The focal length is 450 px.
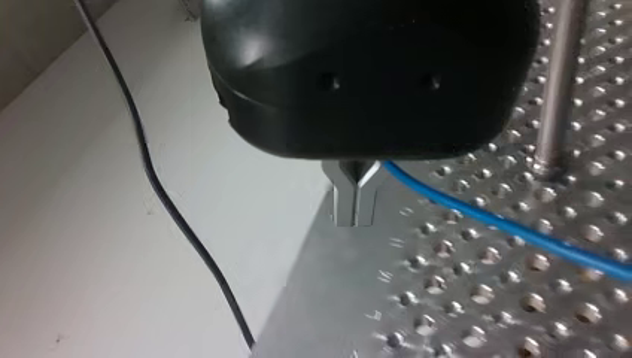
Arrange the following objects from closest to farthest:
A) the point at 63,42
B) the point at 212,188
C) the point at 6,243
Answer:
1. the point at 212,188
2. the point at 6,243
3. the point at 63,42

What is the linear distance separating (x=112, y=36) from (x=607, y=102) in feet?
7.988

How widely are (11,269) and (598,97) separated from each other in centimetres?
152.1

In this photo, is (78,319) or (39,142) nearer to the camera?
(78,319)

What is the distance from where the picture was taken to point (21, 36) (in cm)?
210.8

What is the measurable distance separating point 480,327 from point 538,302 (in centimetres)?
2.7

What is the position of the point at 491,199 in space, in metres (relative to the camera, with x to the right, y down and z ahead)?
(0.086, 0.003, 0.229)

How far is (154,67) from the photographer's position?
1.911 m

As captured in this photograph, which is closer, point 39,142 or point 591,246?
point 591,246

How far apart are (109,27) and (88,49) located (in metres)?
0.201

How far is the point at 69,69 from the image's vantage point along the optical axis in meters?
2.127

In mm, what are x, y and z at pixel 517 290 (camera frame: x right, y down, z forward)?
(85, 42, 196)

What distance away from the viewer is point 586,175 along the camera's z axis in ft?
0.735

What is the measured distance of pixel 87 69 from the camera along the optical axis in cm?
207.3

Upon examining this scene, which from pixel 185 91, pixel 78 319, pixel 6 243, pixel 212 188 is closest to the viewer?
pixel 78 319

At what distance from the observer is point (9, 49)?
2067 mm

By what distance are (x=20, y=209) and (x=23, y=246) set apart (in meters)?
0.195

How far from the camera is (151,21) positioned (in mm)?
2243

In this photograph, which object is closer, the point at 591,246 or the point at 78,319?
the point at 591,246

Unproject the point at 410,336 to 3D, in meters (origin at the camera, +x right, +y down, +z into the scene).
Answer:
(0.038, 0.061, 0.195)

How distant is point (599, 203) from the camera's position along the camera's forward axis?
21.2 centimetres

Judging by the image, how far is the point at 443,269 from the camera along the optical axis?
8.31 inches

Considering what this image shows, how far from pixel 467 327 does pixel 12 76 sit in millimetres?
2491
